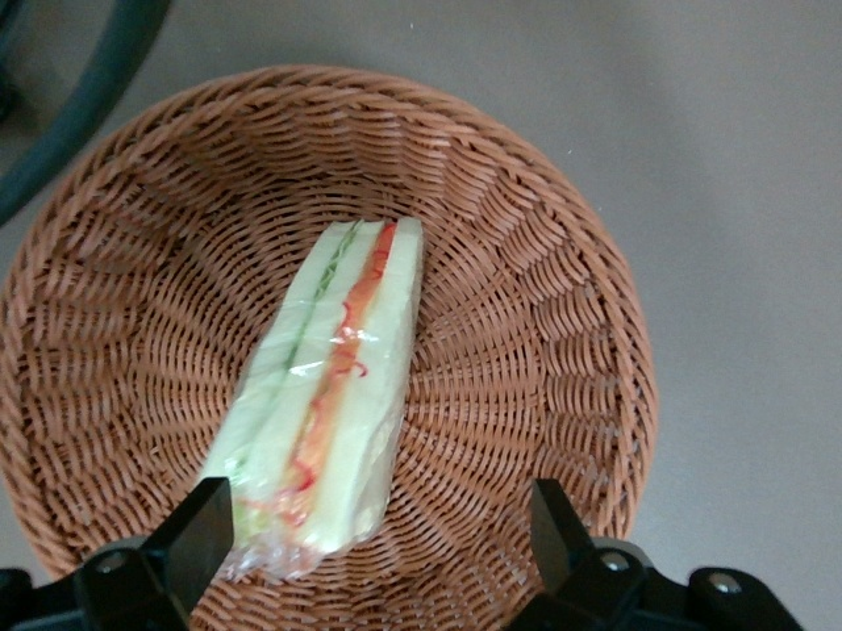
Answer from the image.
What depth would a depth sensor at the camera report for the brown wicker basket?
10.2 inches
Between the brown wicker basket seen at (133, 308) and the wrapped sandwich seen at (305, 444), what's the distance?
6.3 inches
